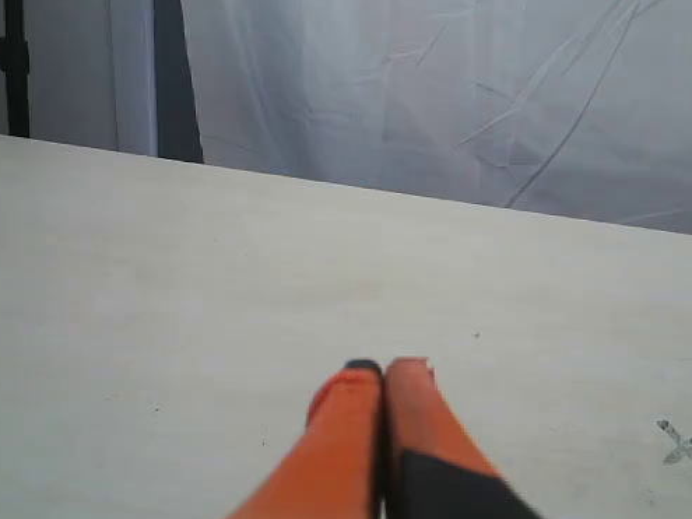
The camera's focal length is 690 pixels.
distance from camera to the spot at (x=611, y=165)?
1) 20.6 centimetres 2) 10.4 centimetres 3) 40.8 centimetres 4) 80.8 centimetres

4

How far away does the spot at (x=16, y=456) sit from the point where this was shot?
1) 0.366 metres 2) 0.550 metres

1

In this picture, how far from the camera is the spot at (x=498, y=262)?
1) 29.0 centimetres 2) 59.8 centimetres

2

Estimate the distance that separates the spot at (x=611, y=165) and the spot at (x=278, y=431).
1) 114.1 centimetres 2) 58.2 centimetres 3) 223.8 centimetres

2

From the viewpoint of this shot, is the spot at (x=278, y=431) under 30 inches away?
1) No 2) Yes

2

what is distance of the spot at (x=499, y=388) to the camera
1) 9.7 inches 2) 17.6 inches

2

